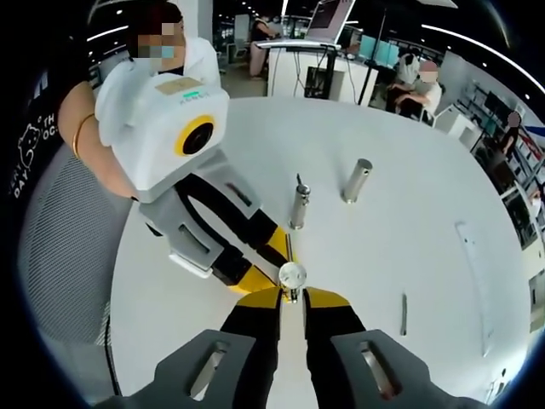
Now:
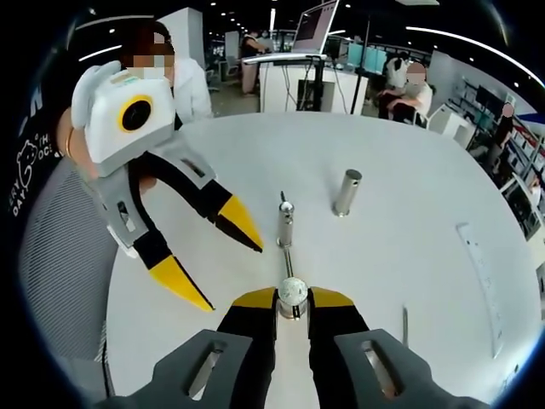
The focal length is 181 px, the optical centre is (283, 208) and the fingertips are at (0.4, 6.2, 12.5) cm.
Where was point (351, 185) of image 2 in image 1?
[362, 173]
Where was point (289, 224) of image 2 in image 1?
[305, 206]
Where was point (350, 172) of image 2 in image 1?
[362, 161]
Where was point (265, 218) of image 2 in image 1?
[278, 199]
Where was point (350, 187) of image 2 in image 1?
[360, 175]
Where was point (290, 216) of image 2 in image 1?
[306, 198]
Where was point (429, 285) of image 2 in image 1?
[427, 277]
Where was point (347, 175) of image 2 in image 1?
[358, 164]
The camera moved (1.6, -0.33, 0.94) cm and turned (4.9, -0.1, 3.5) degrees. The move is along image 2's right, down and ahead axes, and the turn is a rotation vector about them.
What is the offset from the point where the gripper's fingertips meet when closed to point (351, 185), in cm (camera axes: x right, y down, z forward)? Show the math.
Same point in image 1: (362, 173)
Lens distortion: small
Without the rotation = (362, 173) rotated by (-4.9, 0.1, -3.5) degrees = (359, 184)
Disparity in x = 359 - 351 = 8 px, too small to triangulate
Estimated depth: about 19.3 cm
Right of the camera: about 7.6 cm
Down from the camera: about -2.6 cm
From the fingertips = (right, down, depth) - fingertips = (7.6, -2.6, 19.3) - (0.4, 6.2, 12.5) = (7.2, -8.8, 6.8) cm
Would the fingertips close on that exact spot? no
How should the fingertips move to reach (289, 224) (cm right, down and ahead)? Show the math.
Same point in image 1: (305, 206)
Lens distortion: small
Without the rotation = (305, 206) rotated by (-4.9, 0.1, -3.5) degrees = (306, 220)
Disparity in x = 306 - 289 = 17 px
Pixels from centre = 306 - 283 = 23 px
Depth = (focal length * move right - pixels from centre * move ahead) / disparity = (181 * 1.6 - 23 * 0.94) / 17 = (289.6 - 21.62) / 17 = 267.98 / 17 = 15.8 cm
Right of the camera = (x - centre x) * depth / focal length = (289 - 283) * 15.8 / 181 = 0.5 cm
Down from the camera = (y - centre y) * depth / focal length = (224 - 208) * 15.8 / 181 = 1.4 cm
From the fingertips = (right, down, depth) - fingertips = (0.5, 1.4, 15.8) - (0.4, 6.2, 12.5) = (0.1, -4.8, 3.3) cm
Would the fingertips close on that exact spot? no
